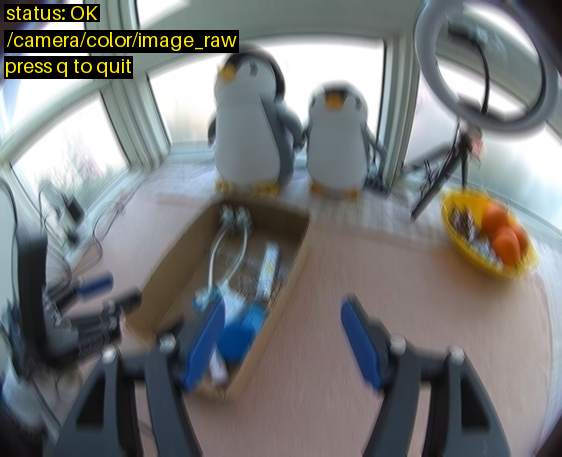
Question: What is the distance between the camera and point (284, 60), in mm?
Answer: 328mm

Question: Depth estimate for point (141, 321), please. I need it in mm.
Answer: 241mm

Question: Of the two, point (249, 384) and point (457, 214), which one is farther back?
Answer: Point (457, 214)

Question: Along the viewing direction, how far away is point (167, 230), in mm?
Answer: 398mm

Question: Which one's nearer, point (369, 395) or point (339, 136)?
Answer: Point (369, 395)

